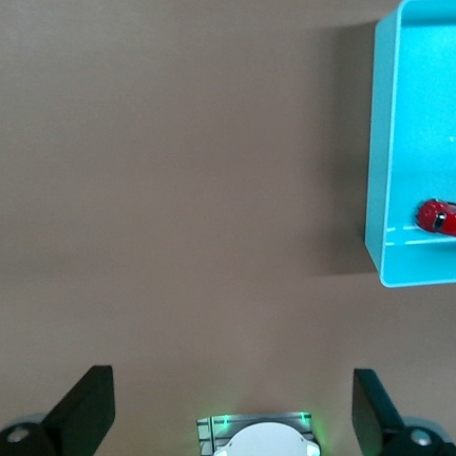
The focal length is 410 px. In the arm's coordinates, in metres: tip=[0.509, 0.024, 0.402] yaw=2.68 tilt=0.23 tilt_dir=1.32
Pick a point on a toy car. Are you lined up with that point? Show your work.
Toy car: at (437, 216)
Spot straight below the gripper: (236, 176)
Offset right in the image ~ 0.261 m
Offset up in the image ~ -0.053 m
Image right, in the arm's axes = (cos(yaw), sin(yaw)) = (cos(2.68), sin(2.68)) = (-0.895, 0.445)
Image up, in the arm's axes = (-sin(yaw), cos(yaw)) = (-0.445, -0.895)
Move = offset right * image right + offset up * image up = 0.261 * (-0.895, 0.445) + (-0.053) * (-0.445, -0.895) = (-0.210, 0.164) m
Target = tip + move = (0.509, 0.024) + (-0.210, 0.164) = (0.299, 0.188) m
Distance to move = sqrt((-0.210)**2 + 0.164**2) = 0.266 m
Lined up (within 0.02 m)? 0.266 >= 0.02, so no
